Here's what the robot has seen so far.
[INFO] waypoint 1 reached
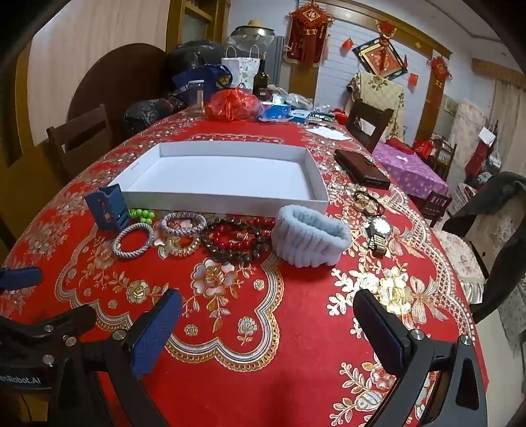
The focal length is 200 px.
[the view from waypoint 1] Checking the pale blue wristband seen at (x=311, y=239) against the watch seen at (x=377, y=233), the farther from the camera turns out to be the watch.
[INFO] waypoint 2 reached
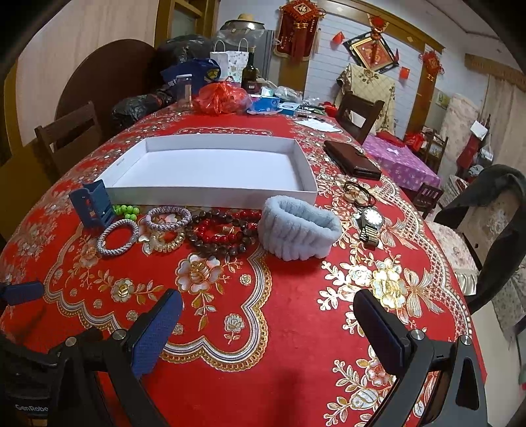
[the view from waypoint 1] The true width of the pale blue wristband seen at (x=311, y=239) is 7 cm.
